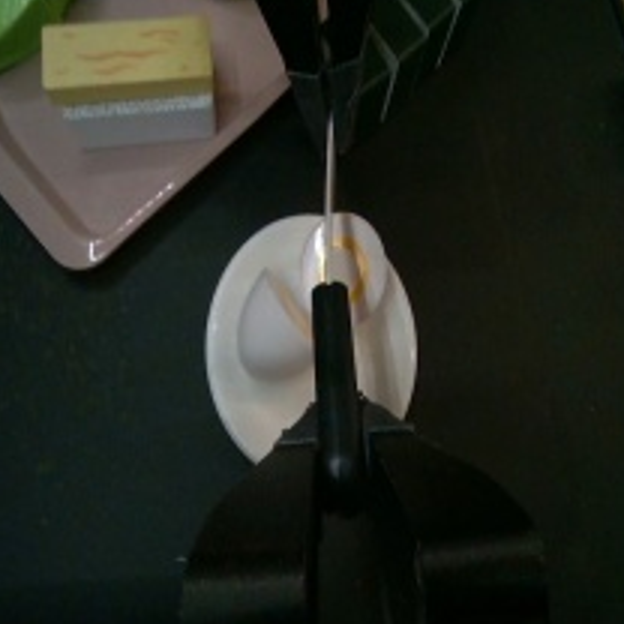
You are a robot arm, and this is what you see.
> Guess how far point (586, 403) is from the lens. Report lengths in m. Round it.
~0.23 m
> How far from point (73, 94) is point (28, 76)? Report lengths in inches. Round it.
~2 in
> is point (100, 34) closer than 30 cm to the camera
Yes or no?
yes
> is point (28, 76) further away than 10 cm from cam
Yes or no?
yes
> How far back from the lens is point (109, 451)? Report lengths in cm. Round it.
~21 cm
